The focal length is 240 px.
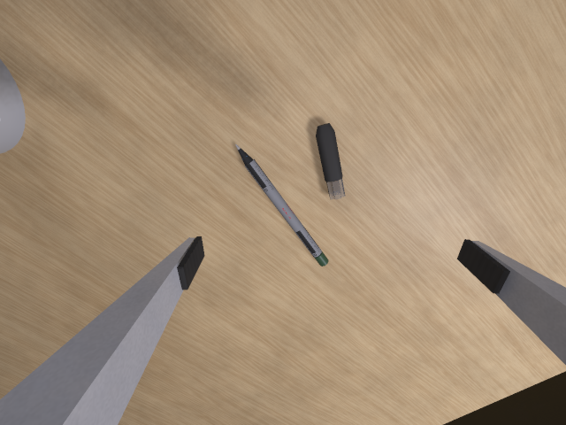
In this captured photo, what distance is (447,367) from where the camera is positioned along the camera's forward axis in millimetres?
278

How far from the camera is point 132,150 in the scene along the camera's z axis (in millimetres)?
187

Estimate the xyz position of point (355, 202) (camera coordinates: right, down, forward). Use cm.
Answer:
(5.9, -0.8, 19.9)

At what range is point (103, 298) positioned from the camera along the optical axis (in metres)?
0.248

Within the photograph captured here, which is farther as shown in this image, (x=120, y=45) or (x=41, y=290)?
(x=41, y=290)

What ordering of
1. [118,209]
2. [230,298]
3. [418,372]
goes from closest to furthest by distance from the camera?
[118,209], [230,298], [418,372]

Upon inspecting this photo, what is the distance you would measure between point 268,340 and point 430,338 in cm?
17.5

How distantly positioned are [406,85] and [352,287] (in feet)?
0.573

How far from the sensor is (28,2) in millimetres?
151

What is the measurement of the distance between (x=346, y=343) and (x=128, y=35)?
0.329m

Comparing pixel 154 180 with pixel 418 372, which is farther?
pixel 418 372

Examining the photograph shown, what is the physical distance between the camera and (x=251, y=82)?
0.166 metres

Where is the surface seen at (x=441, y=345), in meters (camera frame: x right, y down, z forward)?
(0.173, 0.145, 0.264)

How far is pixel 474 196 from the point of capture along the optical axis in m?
0.195

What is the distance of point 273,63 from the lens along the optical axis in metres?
0.161

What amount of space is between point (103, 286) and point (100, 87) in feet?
0.606

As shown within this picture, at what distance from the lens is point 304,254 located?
0.725 feet
